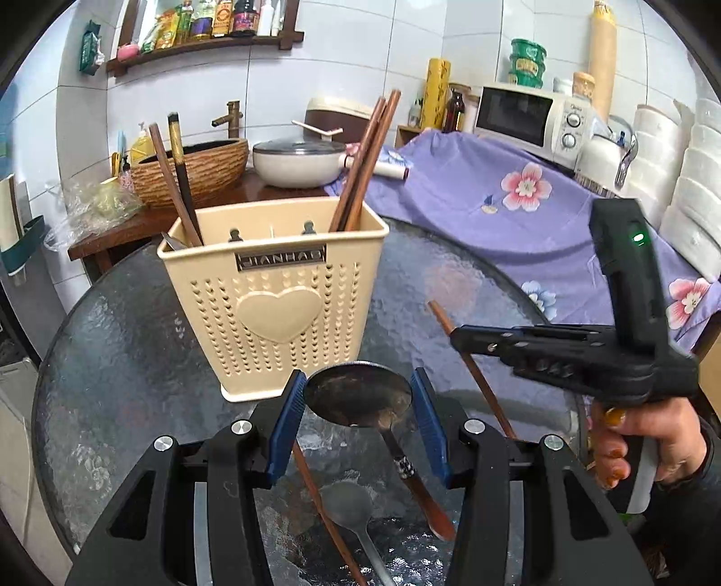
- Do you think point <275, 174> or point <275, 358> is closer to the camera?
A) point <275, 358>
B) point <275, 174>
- A)
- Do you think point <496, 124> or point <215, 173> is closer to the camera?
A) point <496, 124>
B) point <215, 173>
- B)
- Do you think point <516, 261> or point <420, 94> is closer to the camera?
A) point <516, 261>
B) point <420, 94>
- A)
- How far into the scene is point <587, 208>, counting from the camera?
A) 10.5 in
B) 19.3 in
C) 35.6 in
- B)
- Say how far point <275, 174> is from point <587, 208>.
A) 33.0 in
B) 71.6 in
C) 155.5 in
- A)
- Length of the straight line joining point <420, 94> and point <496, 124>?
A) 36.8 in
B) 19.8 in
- B)
